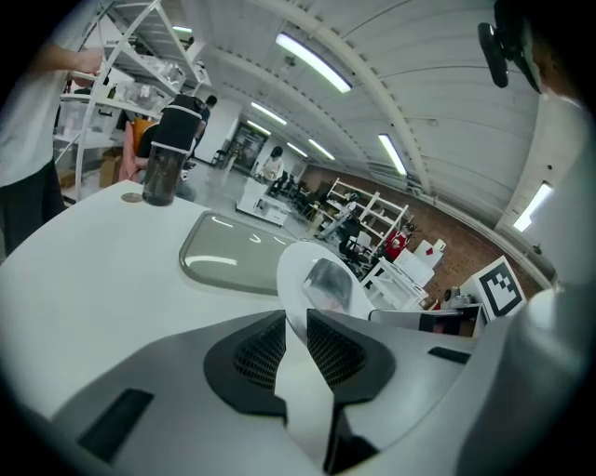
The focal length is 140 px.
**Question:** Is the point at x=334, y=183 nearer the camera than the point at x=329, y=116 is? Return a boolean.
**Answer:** False

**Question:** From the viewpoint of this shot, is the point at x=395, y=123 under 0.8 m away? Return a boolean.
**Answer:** False

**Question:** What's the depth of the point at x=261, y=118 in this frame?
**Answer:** Around 4.29 m.

